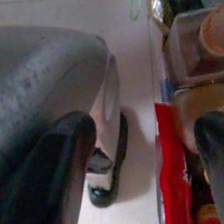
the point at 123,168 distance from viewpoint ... 585 millimetres
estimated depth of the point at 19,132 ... 84 millimetres
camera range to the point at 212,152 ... 87 millimetres
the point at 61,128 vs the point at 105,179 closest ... The point at 61,128
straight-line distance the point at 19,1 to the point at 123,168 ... 416 millimetres
